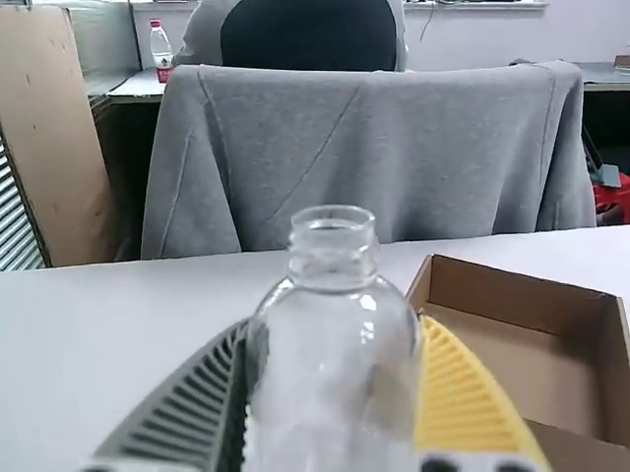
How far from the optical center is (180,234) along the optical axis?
49.4 cm

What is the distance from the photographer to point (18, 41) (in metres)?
0.912

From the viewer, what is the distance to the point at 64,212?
3.382ft

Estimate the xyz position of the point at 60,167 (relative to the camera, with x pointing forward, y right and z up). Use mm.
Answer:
(1036, -595, 160)

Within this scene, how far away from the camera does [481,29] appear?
1962 millimetres

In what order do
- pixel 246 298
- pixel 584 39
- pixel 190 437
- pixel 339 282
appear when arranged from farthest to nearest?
pixel 584 39 → pixel 246 298 → pixel 339 282 → pixel 190 437

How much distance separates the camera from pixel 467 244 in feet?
1.697

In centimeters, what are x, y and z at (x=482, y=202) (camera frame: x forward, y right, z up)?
(52.0, 19.4, 4.0)

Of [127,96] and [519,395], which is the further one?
[127,96]

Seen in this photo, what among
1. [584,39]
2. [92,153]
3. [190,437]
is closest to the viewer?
[190,437]

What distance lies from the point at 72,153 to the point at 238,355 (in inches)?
46.43

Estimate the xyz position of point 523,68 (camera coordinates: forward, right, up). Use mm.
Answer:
(488, 225, 184)

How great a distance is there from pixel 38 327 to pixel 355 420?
39.1 cm

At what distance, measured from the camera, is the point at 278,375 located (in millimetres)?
101

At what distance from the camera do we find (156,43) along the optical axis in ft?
4.638

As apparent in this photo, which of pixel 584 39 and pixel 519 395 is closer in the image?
pixel 519 395

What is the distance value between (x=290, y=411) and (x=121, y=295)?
38.3 centimetres

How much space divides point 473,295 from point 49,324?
379mm

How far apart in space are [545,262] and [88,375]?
0.451 metres

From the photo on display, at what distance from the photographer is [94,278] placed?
1.521 feet

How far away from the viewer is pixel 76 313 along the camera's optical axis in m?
0.412

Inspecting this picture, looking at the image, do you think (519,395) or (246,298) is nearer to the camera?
(519,395)

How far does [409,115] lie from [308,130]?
10.5cm
